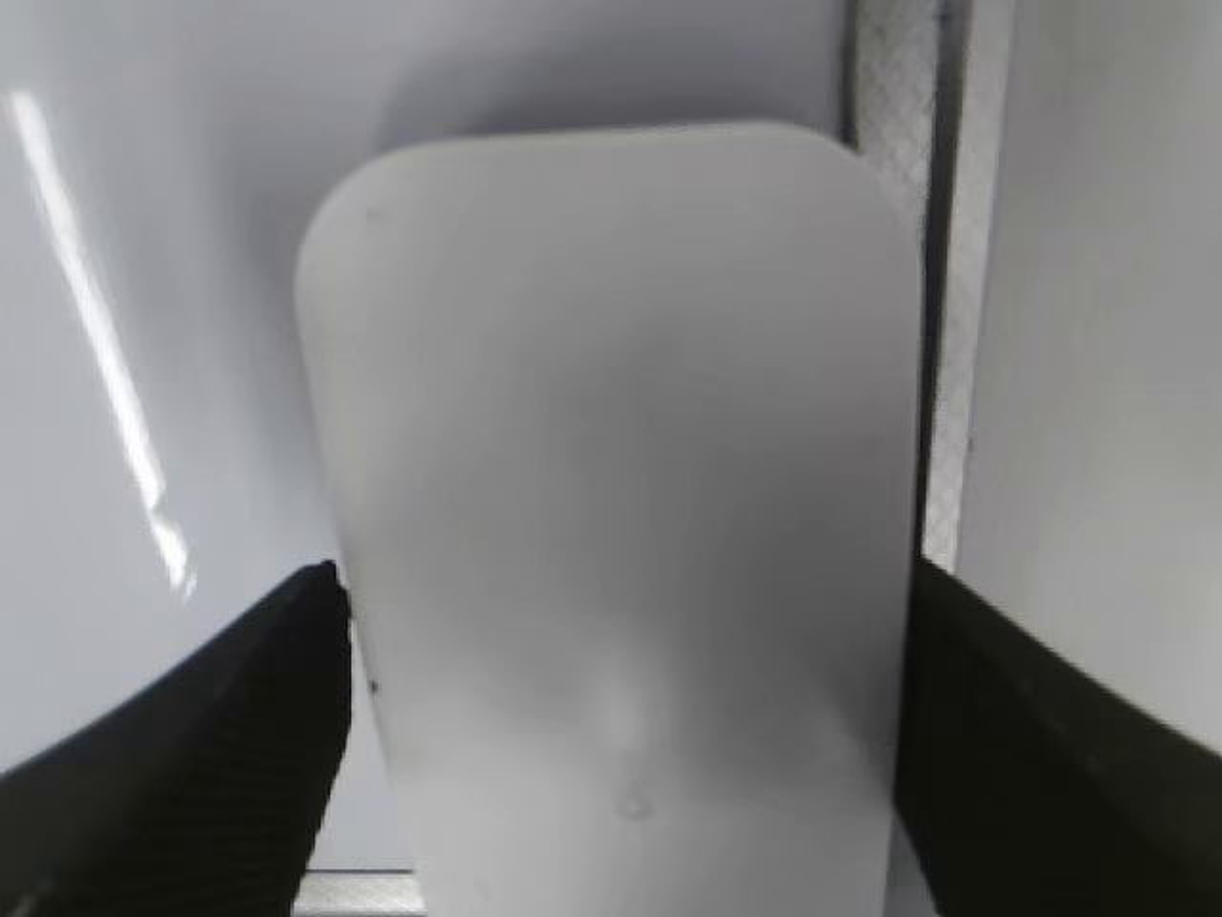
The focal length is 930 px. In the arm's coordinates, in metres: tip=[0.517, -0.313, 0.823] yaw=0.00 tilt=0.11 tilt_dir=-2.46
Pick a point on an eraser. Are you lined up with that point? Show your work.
Eraser: at (611, 495)
Where the gripper would land: (606, 620)
Error right in the image ≈ 0.001 m
Error up in the image ≈ 0.028 m
Image right, in the arm's axes = (cos(yaw), sin(yaw)) = (cos(0.00), sin(0.00)) = (1.000, 0.000)
Image up, in the arm's axes = (-sin(yaw), cos(yaw)) = (0.000, 1.000)
Move = error right × image right + error up × image up = 0.001 × (1.000, 0.000) + 0.028 × (0.000, 1.000) = (0.001, 0.028) m
New position = tip + move = (0.517, -0.313) + (0.001, 0.028) = (0.518, -0.285) m
Distance to move = √(0.001² + 0.028²) = 0.028 m
Lined up (within 0.02 m)? 0.028 ≥ 0.02, so no
